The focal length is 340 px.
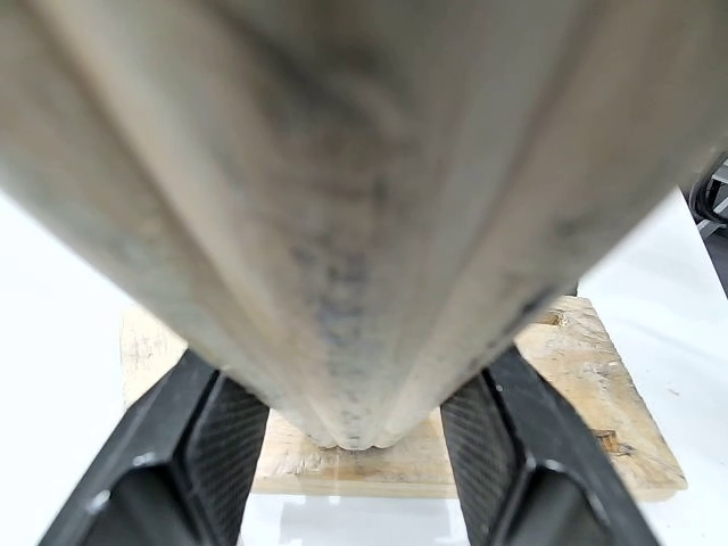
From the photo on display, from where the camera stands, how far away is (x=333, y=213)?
0.112 feet

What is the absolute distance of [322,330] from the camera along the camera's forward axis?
50 millimetres

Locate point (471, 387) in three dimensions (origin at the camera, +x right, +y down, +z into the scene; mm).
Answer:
(21, 18, 66)

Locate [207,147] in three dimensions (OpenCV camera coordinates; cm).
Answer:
(-1.4, -1.3, 3.0)

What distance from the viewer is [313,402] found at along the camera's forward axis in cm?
7.1

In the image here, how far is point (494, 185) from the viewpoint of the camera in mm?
33

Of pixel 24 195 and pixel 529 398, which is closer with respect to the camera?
pixel 24 195

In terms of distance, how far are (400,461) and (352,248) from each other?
0.09 metres

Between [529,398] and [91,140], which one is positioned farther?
[529,398]

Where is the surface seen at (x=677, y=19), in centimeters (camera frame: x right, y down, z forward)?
(2.5, -2.2, 2.7)

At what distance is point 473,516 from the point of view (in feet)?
0.22

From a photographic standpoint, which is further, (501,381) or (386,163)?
(501,381)

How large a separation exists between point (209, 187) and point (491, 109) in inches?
1.03

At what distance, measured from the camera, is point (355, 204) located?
0.110ft

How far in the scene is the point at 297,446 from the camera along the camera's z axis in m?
0.11

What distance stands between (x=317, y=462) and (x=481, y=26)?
0.11 metres

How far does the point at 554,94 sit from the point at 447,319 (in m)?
0.03

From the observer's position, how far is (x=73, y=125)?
0.095 ft

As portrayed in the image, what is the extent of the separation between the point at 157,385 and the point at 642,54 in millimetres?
77

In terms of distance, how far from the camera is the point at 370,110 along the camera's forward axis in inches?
1.12
